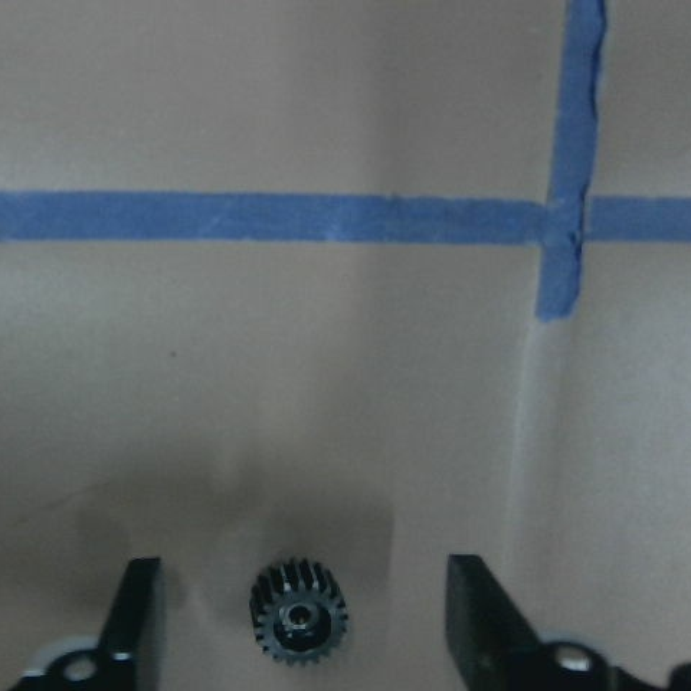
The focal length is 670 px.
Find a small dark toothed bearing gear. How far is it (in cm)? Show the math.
Location: (297, 601)
Endpoints: (288, 561), (308, 661)
Size in pixels = √((308 − 288)² + (661 − 561)²) = 102 px
True size ≈ 2.4 cm
Depth = focal length × true size ÷ size in pixels = 670 × 2.4 ÷ 102 = 15.8 cm
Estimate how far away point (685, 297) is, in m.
0.156
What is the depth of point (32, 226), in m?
0.137
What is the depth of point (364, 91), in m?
0.138
